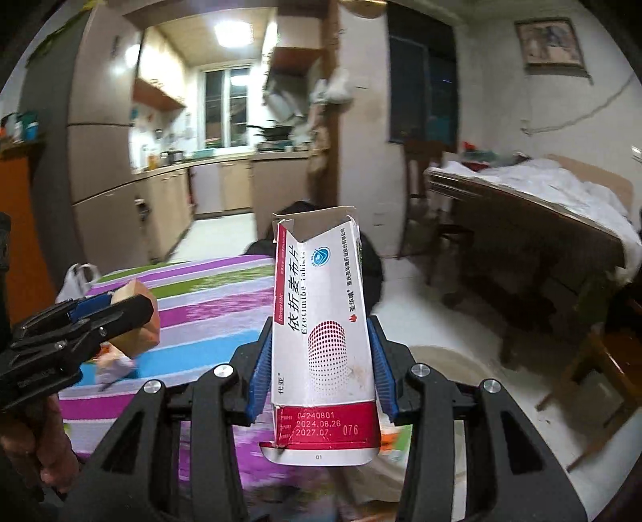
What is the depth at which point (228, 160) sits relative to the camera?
280.2 centimetres

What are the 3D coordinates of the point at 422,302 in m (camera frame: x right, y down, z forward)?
(0.569, 0.207, 1.338)

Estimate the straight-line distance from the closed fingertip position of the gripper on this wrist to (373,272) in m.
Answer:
1.338

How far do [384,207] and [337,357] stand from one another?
5.677ft

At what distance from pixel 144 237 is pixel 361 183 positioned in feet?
4.886

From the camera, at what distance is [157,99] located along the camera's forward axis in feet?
5.954

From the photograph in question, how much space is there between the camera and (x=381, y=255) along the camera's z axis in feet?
6.084

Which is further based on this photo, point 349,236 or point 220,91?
point 220,91

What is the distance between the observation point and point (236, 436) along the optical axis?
22.5cm

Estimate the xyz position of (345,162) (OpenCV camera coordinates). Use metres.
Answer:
(0.134, -0.666, 1.476)

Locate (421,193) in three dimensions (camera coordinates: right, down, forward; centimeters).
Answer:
(71.6, -53.7, 166.3)

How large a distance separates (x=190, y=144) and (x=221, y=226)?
58.68 inches

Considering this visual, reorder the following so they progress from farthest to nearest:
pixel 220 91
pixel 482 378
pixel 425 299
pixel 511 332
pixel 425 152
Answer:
pixel 220 91 → pixel 425 152 → pixel 425 299 → pixel 511 332 → pixel 482 378

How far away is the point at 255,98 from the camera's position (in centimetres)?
290.3

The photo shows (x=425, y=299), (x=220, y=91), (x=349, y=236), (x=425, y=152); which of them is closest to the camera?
(x=349, y=236)

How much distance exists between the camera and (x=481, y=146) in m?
1.638

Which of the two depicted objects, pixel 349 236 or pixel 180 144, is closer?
pixel 349 236

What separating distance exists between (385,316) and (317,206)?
0.872 meters

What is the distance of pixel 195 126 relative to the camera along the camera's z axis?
2.760m

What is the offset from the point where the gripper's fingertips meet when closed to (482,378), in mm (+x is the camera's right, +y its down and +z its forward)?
(256, 145, 181)

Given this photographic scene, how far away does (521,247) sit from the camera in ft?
2.106

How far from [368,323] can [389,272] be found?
163.5cm

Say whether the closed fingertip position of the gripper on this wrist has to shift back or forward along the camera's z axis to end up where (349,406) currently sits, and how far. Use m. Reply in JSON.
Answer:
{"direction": "back", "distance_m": 0.043}

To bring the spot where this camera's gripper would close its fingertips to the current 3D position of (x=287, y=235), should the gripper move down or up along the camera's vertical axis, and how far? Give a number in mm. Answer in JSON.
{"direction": "up", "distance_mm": 54}

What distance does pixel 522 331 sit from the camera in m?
0.792

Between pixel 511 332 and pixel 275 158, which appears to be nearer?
pixel 511 332

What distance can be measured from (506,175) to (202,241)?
8.287 feet
